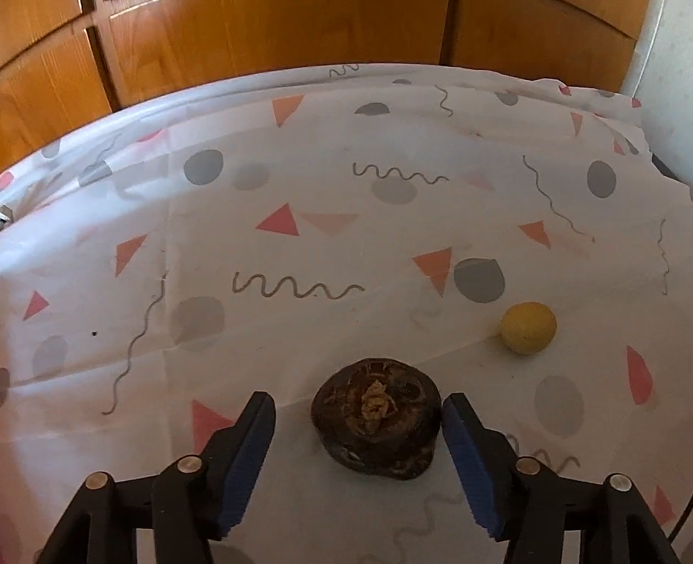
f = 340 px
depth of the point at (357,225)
about 19.9 cm

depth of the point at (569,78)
about 36.6 cm

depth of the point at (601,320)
about 15.9 cm

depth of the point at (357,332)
about 15.5 cm

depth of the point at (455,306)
about 16.4 cm

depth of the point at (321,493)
about 11.0 cm

